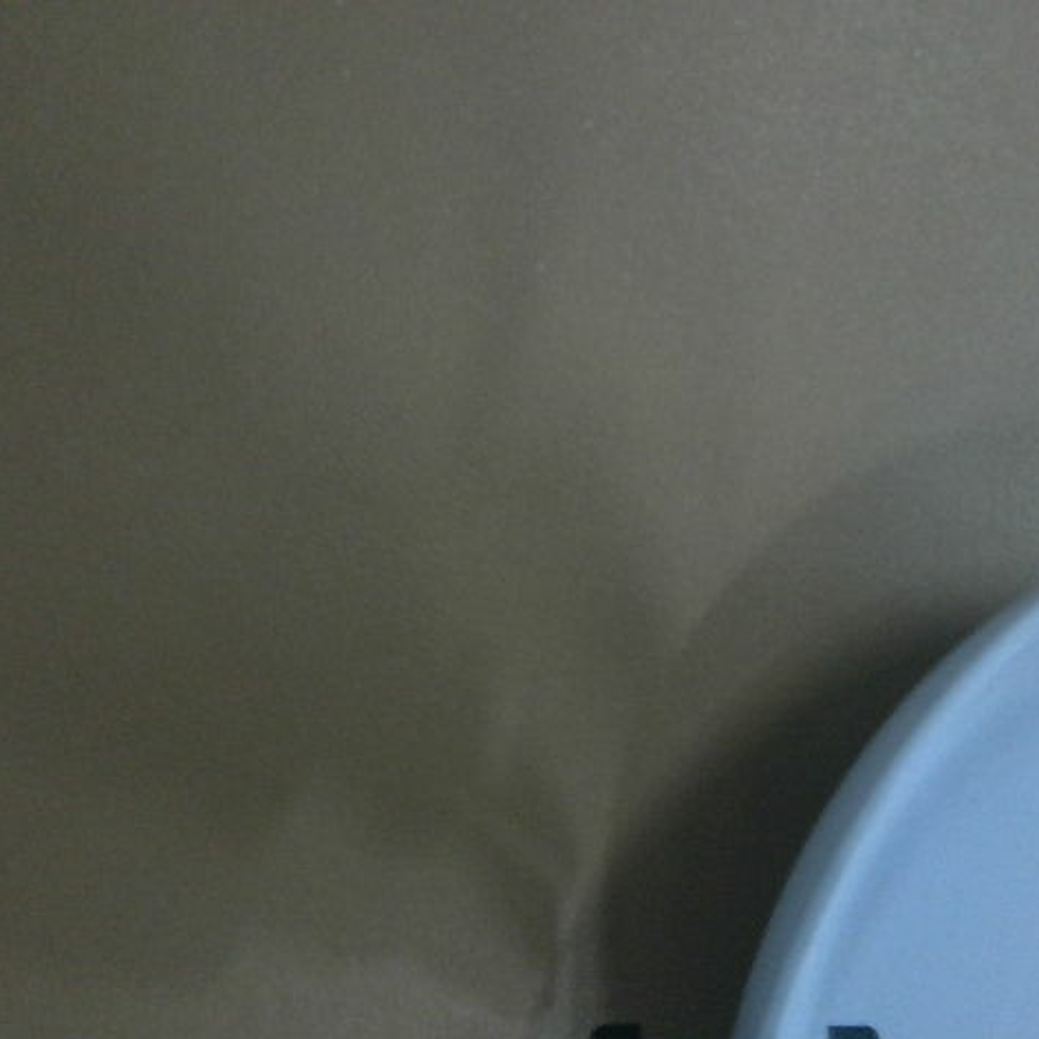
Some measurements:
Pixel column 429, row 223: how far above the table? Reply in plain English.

It's 0.0 inches up.

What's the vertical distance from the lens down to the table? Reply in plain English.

It's 6.5 inches up.

